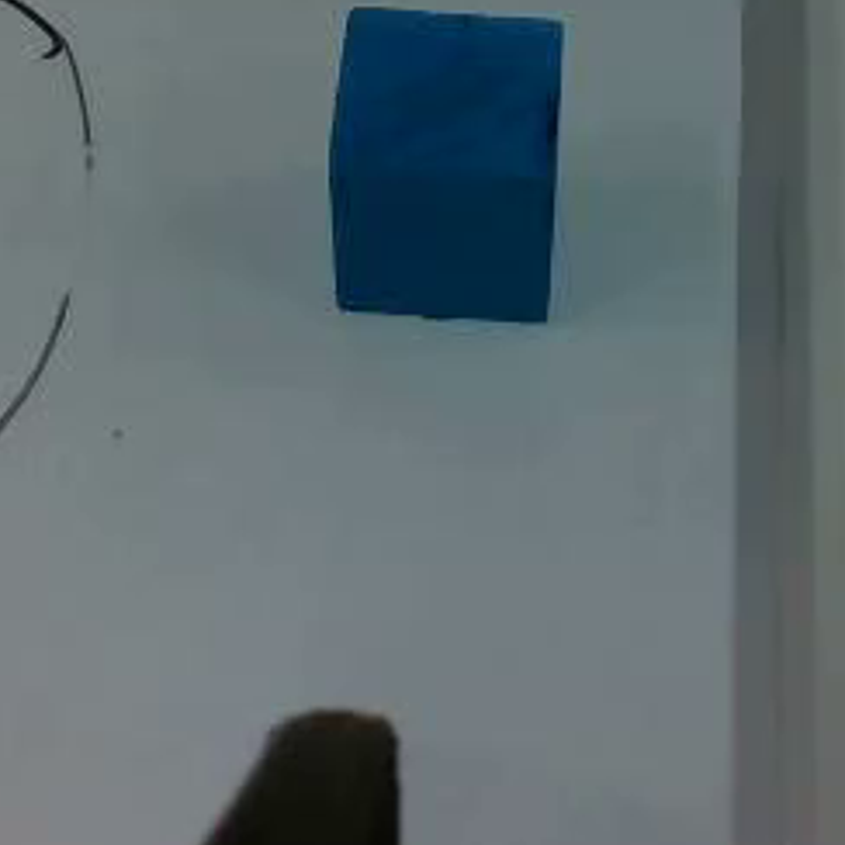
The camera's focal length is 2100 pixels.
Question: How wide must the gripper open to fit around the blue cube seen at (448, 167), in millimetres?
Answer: About 47mm across.

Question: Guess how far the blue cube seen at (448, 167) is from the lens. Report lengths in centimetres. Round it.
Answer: The blue cube seen at (448, 167) sits about 44cm away.

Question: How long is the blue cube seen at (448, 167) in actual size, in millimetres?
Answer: Roughly 68mm at its longest.

